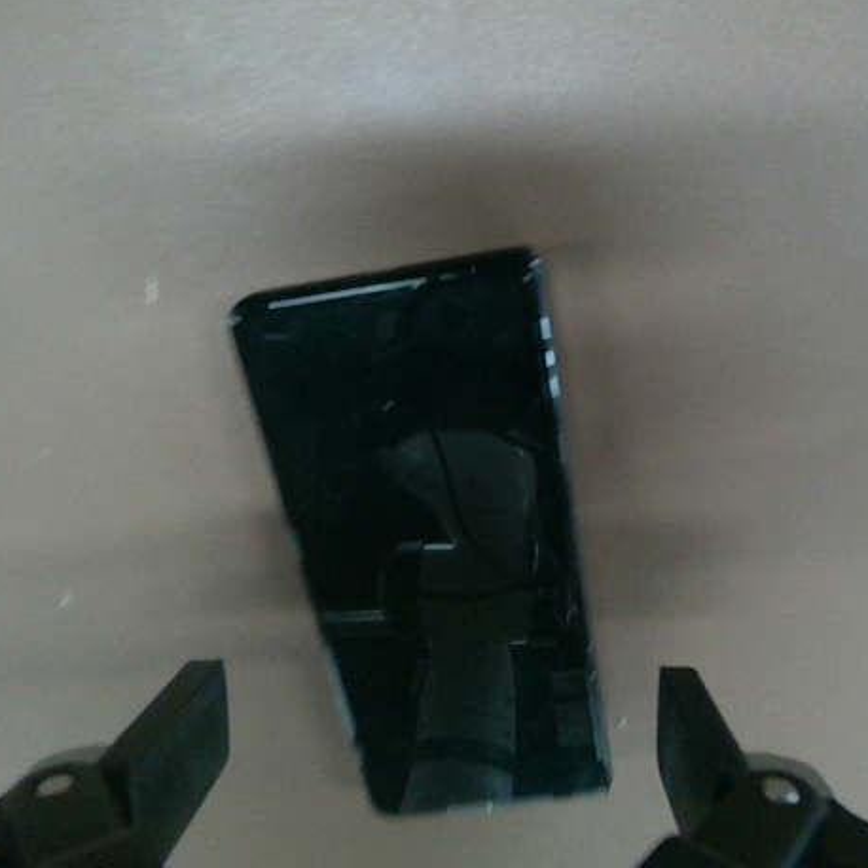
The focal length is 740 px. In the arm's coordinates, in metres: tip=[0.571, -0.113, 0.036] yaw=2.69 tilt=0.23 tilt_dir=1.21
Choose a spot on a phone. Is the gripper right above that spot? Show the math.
Phone: at (425, 520)
Going straight down, the gripper lands at: (452, 613)
Gap right in the image: about -0.006 m
Gap up in the image: about 0.026 m
Image right, in the arm's axes = (cos(yaw), sin(yaw)) = (cos(2.69), sin(2.69)) = (-0.900, 0.436)
Image up, in the arm's axes = (-sin(yaw), cos(yaw)) = (-0.436, -0.900)
Move = gap right * image right + gap up * image up = -0.006 * (-0.900, 0.436) + 0.026 * (-0.436, -0.900) = (-0.006, -0.026) m
New position = tip + move = (0.571, -0.113) + (-0.006, -0.026) = (0.565, -0.139) m
Distance to move = sqrt((-0.006)^2 + (-0.026)^2) = 0.027 m
Lined up (within 0.02 m)? 0.027 >= 0.02, so no
